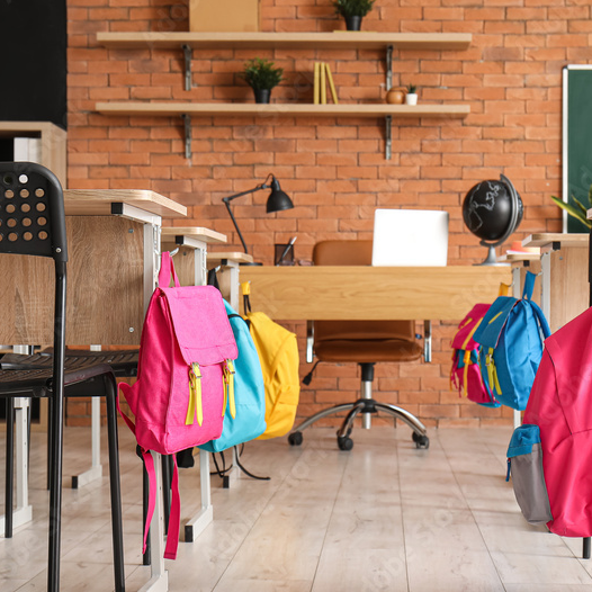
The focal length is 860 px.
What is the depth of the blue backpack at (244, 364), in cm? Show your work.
Endpoints: (228, 302), (201, 449)
Real span ≈ 34.9 cm
Apparent span = √((228 - 201)² + (449 - 302)²) = 149 px
Distance from the camera = focal length · real span / apparent span = 860 · 34.9 / 149 = 201.4 cm
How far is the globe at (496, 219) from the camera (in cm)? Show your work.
Endpoints: (492, 179), (492, 265)
Real span ≈ 33.0 cm
Apparent span = 265 - 179 = 86 px
Distance from the camera = focal length · real span / apparent span = 860 · 33.0 / 86 = 330.0 cm
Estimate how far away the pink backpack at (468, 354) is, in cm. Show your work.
Endpoints: (481, 303), (489, 406)
Real span ≈ 32.2 cm
Apparent span = √((489 - 481)² + (406 - 303)²) = 103 px
Distance from the camera = focal length · real span / apparent span = 860 · 32.2 / 103 = 268.9 cm
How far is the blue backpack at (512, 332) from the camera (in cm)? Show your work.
Endpoints: (533, 272), (487, 405)
Real span ≈ 39.8 cm
Apparent span = √((533 - 487)² + (405 - 272)²) = 141 px
Distance from the camera = focal length · real span / apparent span = 860 · 39.8 / 141 = 242.8 cm
